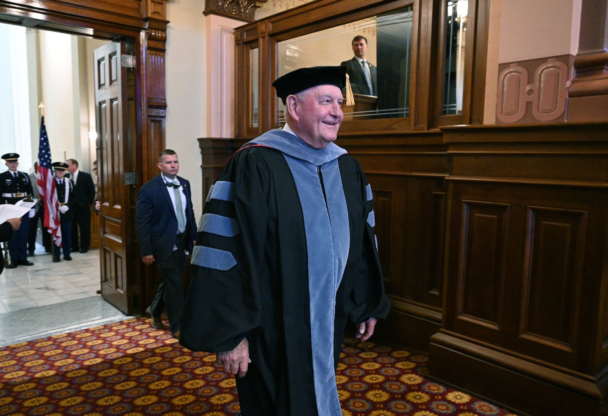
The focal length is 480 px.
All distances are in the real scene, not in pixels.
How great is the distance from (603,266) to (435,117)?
157 centimetres

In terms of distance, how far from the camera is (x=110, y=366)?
3.56 m

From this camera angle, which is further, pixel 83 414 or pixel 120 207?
pixel 120 207

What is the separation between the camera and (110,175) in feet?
16.5

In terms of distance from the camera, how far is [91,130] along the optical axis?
934 centimetres

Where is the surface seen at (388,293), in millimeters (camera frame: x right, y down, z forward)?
(708, 717, 3980)

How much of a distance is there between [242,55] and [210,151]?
1094mm

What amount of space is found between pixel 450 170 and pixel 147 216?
2460 millimetres

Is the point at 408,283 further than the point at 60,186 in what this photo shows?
No

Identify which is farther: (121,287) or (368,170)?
(121,287)

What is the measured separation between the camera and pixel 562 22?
271cm

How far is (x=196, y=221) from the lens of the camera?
562 centimetres

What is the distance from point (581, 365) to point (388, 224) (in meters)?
1.71

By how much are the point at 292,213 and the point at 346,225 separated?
259mm

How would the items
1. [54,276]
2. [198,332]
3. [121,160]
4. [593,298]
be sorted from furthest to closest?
[54,276] → [121,160] → [593,298] → [198,332]

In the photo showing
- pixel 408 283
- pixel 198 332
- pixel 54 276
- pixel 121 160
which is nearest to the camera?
pixel 198 332

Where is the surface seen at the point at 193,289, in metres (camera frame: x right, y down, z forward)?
(-0.40, 0.29, 1.71)

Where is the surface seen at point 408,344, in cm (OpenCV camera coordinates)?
(84, 110, 382)

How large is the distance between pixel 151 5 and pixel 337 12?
1.79 metres

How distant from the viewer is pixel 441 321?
3539 millimetres

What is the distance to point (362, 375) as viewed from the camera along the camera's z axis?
133 inches

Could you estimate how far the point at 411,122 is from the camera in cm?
367

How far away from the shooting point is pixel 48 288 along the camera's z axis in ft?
19.4
